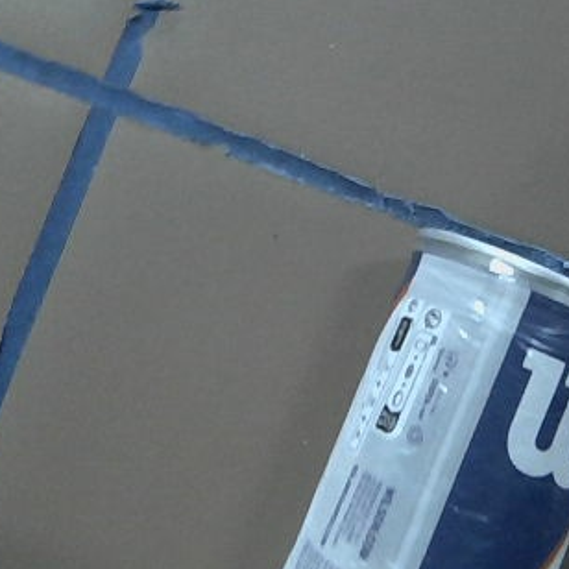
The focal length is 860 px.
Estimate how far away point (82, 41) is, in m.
0.314
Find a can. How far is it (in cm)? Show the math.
Pixel: (425, 558)
Endpoints: (331, 455), (565, 548)
Size in pixels = √((565 - 331)² + (548 - 455)²) = 252 px
Real size ≈ 7.0 cm
Depth = focal length · real size / size in pixels = 860 · 7.0 / 252 = 23.9 cm
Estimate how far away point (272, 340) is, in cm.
30.4
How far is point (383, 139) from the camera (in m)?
0.309
